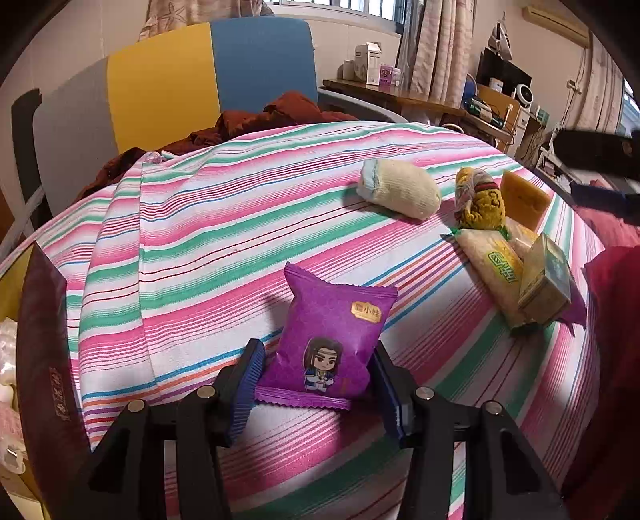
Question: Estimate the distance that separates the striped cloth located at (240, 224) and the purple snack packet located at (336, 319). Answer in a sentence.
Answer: The distance of the striped cloth located at (240, 224) from the purple snack packet located at (336, 319) is about 124 mm.

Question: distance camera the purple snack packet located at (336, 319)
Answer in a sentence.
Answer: The camera is separated from the purple snack packet located at (336, 319) by 102 mm.

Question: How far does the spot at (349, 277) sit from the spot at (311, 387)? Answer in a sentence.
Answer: The distance from the spot at (311, 387) to the spot at (349, 277) is 78 mm.

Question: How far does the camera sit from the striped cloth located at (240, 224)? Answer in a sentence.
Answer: The camera's distance to the striped cloth located at (240, 224) comes out to 186 mm.

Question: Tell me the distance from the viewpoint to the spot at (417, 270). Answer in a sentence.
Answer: The estimated depth of the spot at (417, 270) from the camera is 166 mm.

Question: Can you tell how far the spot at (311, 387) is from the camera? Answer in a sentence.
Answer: Looking through the camera, the spot at (311, 387) is about 99 mm away.

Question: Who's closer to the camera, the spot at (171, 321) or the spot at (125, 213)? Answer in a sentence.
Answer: Between the spot at (125, 213) and the spot at (171, 321), the nearer to the camera turns out to be the spot at (171, 321).

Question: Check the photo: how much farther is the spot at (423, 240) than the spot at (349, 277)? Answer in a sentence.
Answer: The spot at (423, 240) sits deeper in the scene than the spot at (349, 277), by 31 mm.

